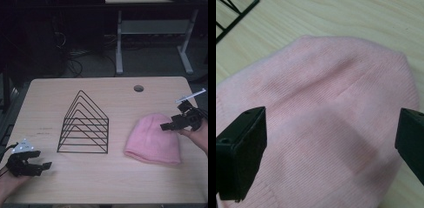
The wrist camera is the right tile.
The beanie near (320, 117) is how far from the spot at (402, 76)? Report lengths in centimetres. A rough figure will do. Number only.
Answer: 8
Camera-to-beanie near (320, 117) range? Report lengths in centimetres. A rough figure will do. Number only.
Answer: 17
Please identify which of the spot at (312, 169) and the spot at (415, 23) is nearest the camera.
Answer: spot at (312, 169)
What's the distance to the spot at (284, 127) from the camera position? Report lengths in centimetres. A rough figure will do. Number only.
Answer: 17
